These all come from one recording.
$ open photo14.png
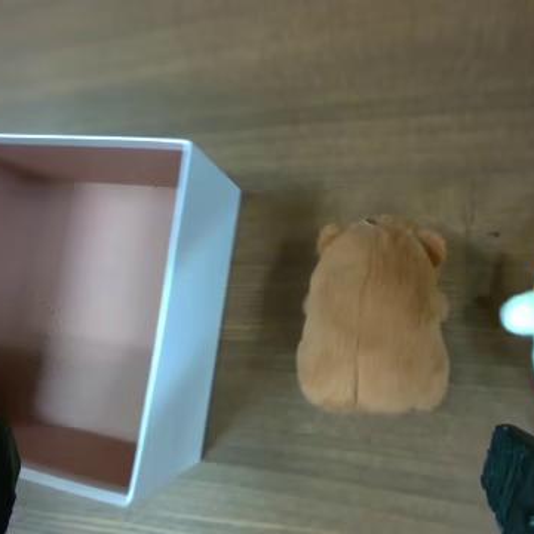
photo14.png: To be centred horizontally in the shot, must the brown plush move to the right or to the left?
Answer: left
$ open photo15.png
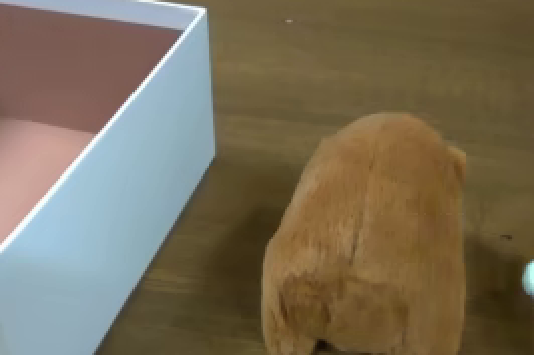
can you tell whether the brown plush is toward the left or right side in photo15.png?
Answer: right
